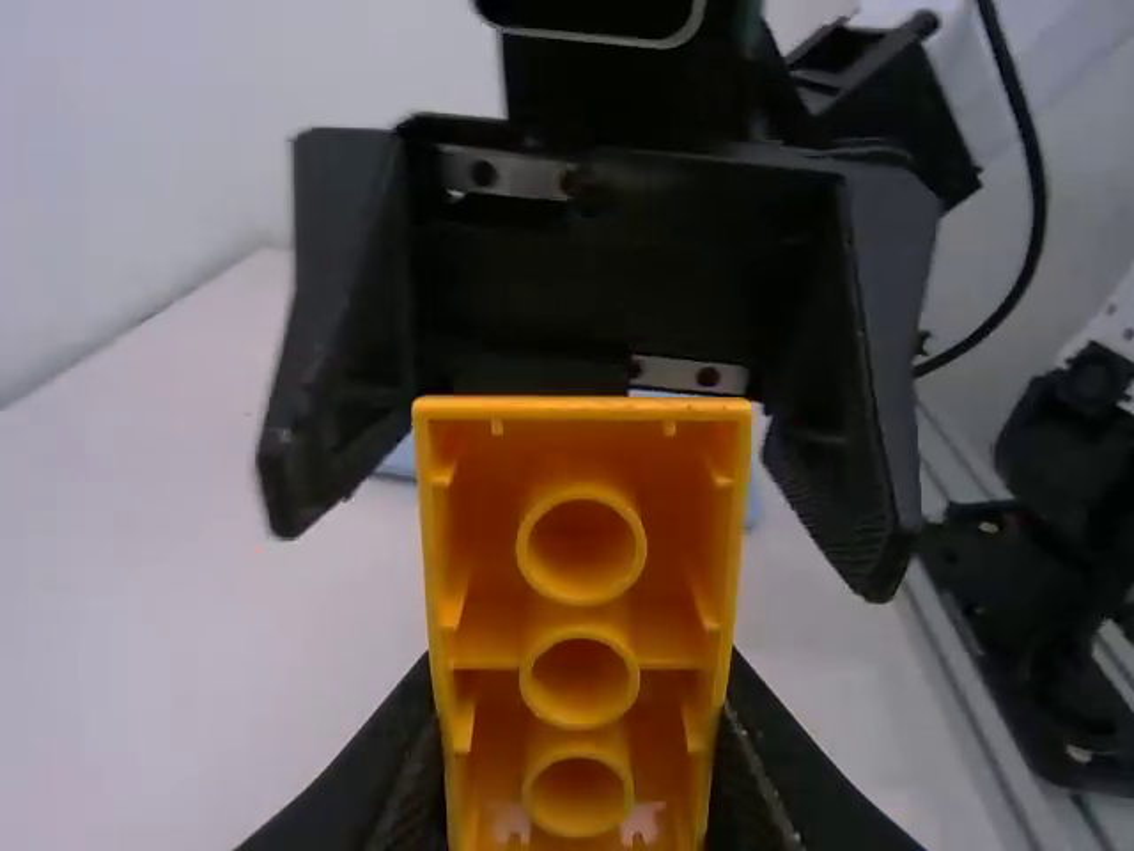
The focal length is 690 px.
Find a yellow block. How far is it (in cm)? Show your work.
Location: (585, 518)
Opposite edges: (429, 624), (732, 624)
Size in the image = 732 − 429 = 303 px
Actual size ≈ 3.2 cm
Distance from the camera = focal length × actual size / size in the image = 690 × 3.2 / 303 = 7.3 cm
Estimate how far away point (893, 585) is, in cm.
9.7
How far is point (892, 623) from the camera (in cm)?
47.1
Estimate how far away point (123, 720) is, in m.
0.327
